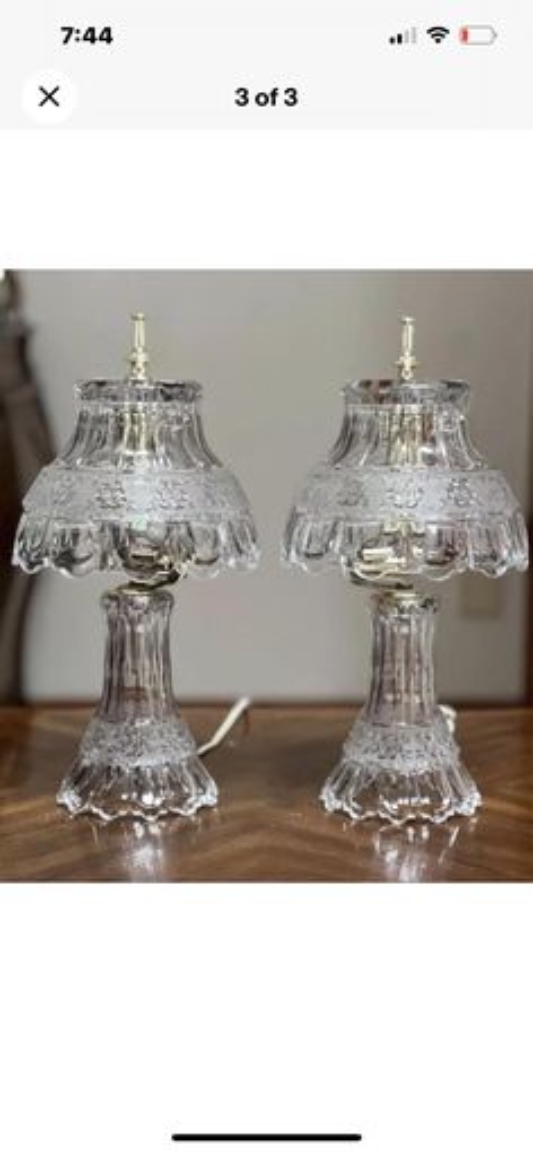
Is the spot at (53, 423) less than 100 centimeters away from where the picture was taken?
no
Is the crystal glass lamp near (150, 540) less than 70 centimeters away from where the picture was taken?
no
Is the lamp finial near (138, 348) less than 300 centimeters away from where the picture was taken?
yes
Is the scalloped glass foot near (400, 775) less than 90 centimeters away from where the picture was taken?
no
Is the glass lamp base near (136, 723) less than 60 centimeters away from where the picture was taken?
no
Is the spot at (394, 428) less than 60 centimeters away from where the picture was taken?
no
